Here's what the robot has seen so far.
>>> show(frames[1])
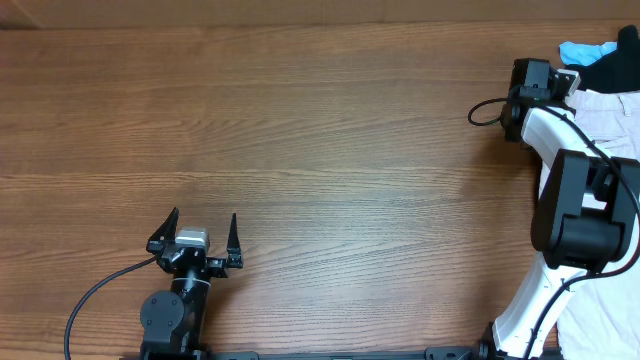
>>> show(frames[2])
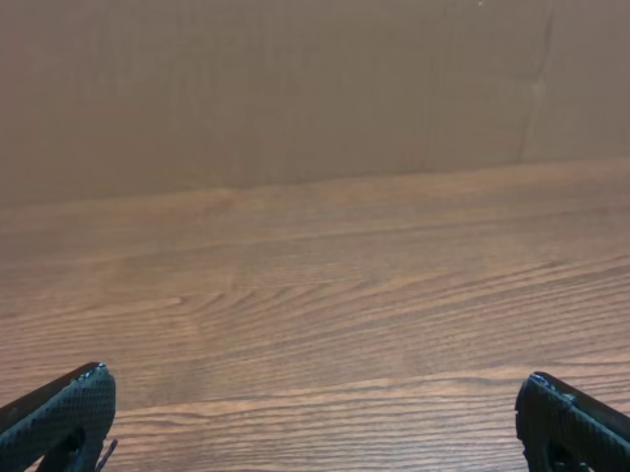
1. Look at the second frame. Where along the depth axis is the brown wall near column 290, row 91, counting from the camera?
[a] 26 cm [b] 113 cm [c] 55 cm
[c]
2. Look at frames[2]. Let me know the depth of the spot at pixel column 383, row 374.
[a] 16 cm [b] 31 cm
[b]
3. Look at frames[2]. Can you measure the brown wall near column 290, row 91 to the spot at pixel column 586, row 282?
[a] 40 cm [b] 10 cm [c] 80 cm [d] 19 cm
[a]
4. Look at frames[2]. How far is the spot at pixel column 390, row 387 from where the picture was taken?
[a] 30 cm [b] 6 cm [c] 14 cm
[a]
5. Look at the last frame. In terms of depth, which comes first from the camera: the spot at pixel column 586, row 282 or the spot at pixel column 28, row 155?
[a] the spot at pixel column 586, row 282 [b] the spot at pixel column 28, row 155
[a]
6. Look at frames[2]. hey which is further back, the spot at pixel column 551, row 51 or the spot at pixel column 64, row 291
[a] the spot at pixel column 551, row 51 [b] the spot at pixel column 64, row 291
[a]
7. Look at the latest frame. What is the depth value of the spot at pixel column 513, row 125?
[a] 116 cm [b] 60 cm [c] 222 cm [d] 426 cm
[b]
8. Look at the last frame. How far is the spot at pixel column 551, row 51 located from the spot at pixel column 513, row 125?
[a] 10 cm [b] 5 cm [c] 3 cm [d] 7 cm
[a]
